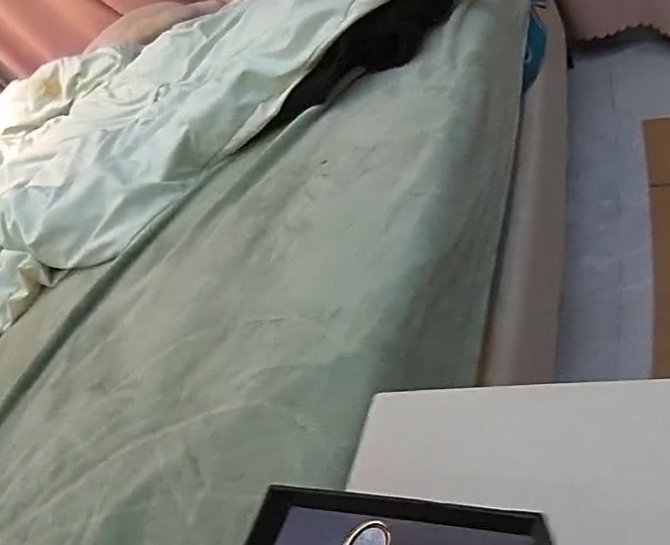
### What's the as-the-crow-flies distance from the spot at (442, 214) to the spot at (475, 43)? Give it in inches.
12.8 in

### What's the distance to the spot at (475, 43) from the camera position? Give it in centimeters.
66.0 cm

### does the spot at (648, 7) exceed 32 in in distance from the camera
yes

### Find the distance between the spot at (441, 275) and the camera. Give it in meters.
0.417 m

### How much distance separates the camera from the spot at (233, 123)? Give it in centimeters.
66.4 cm

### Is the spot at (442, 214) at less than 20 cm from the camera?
no

